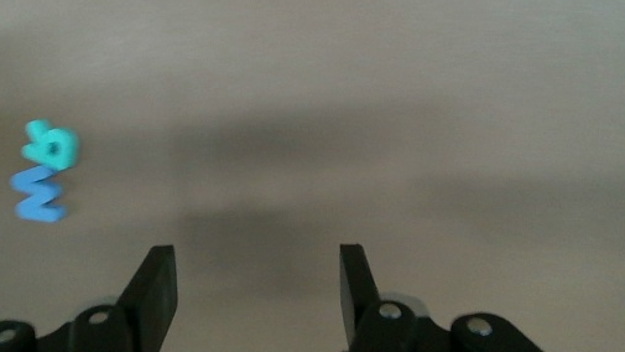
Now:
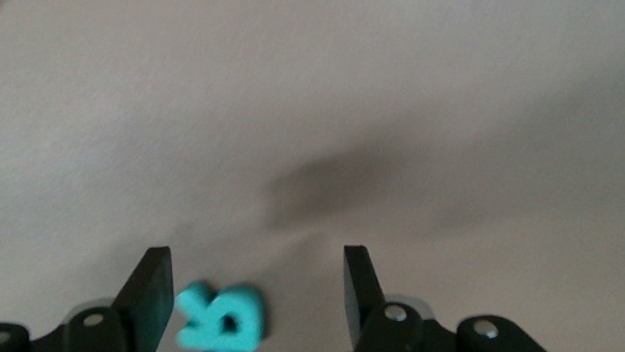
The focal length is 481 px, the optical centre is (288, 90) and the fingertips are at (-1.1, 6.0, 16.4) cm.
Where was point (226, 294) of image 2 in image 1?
[57, 130]
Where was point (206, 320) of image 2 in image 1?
[40, 142]
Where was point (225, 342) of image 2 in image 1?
[48, 159]
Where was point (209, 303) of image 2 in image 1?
[46, 132]
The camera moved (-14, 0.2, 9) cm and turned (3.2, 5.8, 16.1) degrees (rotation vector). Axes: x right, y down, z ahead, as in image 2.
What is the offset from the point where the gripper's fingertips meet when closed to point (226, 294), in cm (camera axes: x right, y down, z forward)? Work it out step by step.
Same point in image 1: (57, 130)
Lens distortion: small
Without the rotation = (57, 130) rotated by (-3.2, -5.8, -16.1) degrees = (18, 234)
Disparity in x = 18 − 226 = -208 px
Pixels from centre = 18 − 288 = -270 px
Depth = (focal length × move right − pixels from centre × move ahead) ÷ disparity = (481 × (-14) − (-270) × 9) ÷ (-208) = (-6734 − (-2430)) ÷ (-208) = -4304 ÷ (-208) = 20.7 cm
Right of the camera = (x − centre x) × depth ÷ focal length = (226 − 288) × 20.7 ÷ 481 = -2.7 cm
Down from the camera = (y − centre y) × depth ÷ focal length = (294 − 90) × 20.7 ÷ 481 = 8.8 cm
Offset = (right, down, depth) − fingertips = (-2.7, 8.8, 20.7) − (-1.1, 6.0, 16.4) = (-1.6, 2.8, 4.3) cm
If I closed now, would that point be between the fingertips? no
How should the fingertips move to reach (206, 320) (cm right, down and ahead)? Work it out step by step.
Same point in image 1: (40, 142)
Lens distortion: small
Without the rotation = (40, 142) rotated by (-3.2, -5.8, -16.1) degrees = (2, 252)
Disparity in x = 2 − 206 = -204 px
Pixels from centre = 2 − 288 = -286 px
Depth = (focal length × move right − pixels from centre × move ahead) ÷ disparity = (481 × (-14) − (-286) × 9) ÷ (-204) = (-6734 − (-2574)) ÷ (-204) = -4160 ÷ (-204) = 20.4 cm
Right of the camera = (x − centre x) × depth ÷ focal length = (206 − 288) × 20.4 ÷ 481 = -3.5 cm
Down from the camera = (y − centre y) × depth ÷ focal length = (320 − 90) × 20.4 ÷ 481 = 9.8 cm
Offset = (right, down, depth) − fingertips = (-3.5, 9.8, 20.4) − (-1.1, 6.0, 16.4) = (-2.4, 3.8, 4.0) cm
If I closed now, would that point be between the fingertips? no
